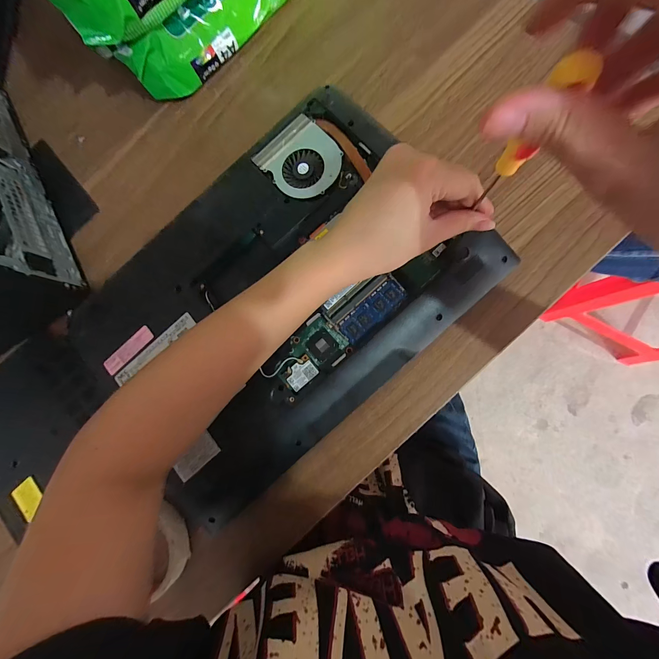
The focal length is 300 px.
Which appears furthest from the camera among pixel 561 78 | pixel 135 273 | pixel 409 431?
pixel 135 273

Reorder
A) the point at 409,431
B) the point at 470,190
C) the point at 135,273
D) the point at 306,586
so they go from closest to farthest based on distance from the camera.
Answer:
the point at 470,190
the point at 306,586
the point at 409,431
the point at 135,273

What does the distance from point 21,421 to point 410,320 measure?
448 millimetres

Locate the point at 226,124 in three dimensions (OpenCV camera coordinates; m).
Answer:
(-0.124, -0.248, 0.357)

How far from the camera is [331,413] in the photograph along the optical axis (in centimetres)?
26.4

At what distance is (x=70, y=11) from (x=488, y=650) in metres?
0.575

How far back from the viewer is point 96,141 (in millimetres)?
376

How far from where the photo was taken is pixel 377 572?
23.2cm

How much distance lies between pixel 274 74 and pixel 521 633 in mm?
543

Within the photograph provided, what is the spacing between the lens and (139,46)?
1.036ft

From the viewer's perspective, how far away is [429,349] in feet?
0.933

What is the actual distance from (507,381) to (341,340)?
0.929 metres

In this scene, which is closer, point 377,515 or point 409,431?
point 409,431

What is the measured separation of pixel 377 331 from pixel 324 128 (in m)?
0.210

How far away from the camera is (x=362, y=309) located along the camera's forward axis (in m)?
0.276

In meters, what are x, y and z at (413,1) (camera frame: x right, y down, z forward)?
(0.092, -0.363, 0.326)

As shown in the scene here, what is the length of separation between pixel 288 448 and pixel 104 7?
0.437m

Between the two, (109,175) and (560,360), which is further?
(560,360)

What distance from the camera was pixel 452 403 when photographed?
51.4 centimetres

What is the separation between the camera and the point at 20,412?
13.48 inches

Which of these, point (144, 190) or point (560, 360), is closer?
point (144, 190)

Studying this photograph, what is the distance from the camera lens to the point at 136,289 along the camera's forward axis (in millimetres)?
303

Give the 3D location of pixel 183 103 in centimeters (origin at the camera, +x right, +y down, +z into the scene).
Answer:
(-17.9, -27.8, 36.3)
